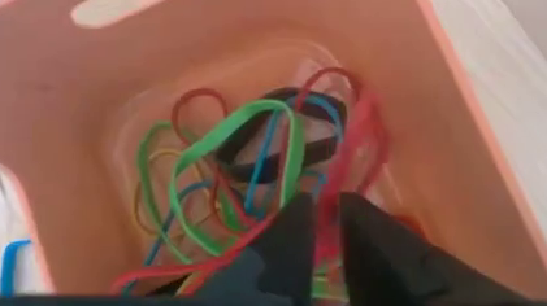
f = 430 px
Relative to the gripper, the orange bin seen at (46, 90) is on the left.
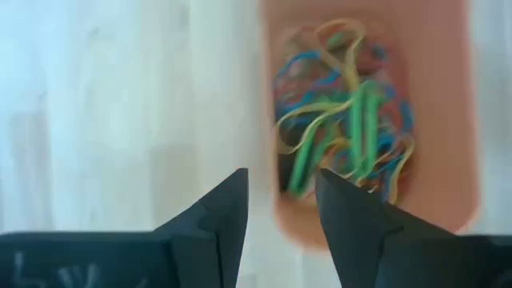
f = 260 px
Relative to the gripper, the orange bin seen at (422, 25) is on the right.
